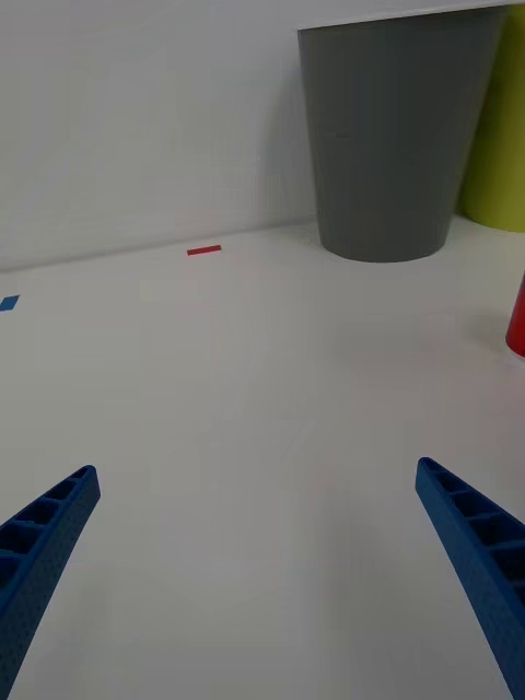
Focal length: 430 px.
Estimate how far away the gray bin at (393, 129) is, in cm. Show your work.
Real size ≈ 22.9 cm
Opposite edges: (401, 18), (427, 255)
Size in the image = √((427 − 401)² + (255 − 18)²) = 238 px
Depth = focal length × real size / size in the image = 430 × 22.9 / 238 = 41.4 cm
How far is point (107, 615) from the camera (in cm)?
20.4
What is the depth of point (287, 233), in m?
0.592
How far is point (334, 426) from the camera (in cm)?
29.1
